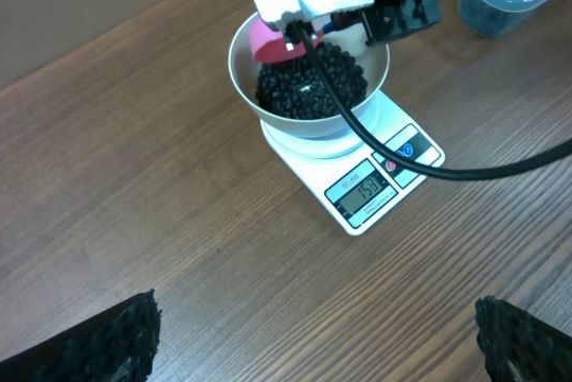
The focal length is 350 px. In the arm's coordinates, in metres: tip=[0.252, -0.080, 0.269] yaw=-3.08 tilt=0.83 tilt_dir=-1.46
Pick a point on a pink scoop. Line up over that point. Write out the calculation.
Pink scoop: pixel (267, 41)
Going straight down, the gripper lands at: (336, 321)
Gap right in the picture: about -0.067 m
Gap up in the picture: about 0.253 m
Picture right, in the arm's axes = (cos(yaw), sin(yaw)) = (cos(-3.08), sin(-3.08)) = (-0.998, -0.062)
Picture up, in the arm's axes = (-sin(yaw), cos(yaw)) = (0.062, -0.998)
Move = gap right * picture right + gap up * picture up = -0.067 * (-0.998, -0.062) + 0.253 * (0.062, -0.998) = (0.083, -0.248) m
Goal = tip + move = (0.252, -0.080) + (0.083, -0.248) = (0.335, -0.328) m
Distance to move = sqrt(0.083^2 + (-0.248)^2) = 0.262 m
Lined up before moving (within 0.02 m)? 0.262 >= 0.02, so no
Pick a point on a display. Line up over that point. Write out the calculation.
Display: pixel (369, 189)
Going straight down, the gripper lands at: (336, 321)
Gap right in the picture: about 0.036 m
Gap up in the picture: about 0.141 m
Picture right, in the arm's axes = (cos(yaw), sin(yaw)) = (cos(-3.08), sin(-3.08)) = (-0.998, -0.062)
Picture up, in the arm's axes = (-sin(yaw), cos(yaw)) = (0.062, -0.998)
Move = gap right * picture right + gap up * picture up = 0.036 * (-0.998, -0.062) + 0.141 * (0.062, -0.998) = (-0.027, -0.143) m
Goal = tip + move = (0.252, -0.080) + (-0.027, -0.143) = (0.225, -0.223) m
Distance to move = sqrt((-0.027)^2 + (-0.143)^2) = 0.146 m
Lined up before moving (within 0.02 m)? 0.146 >= 0.02, so no
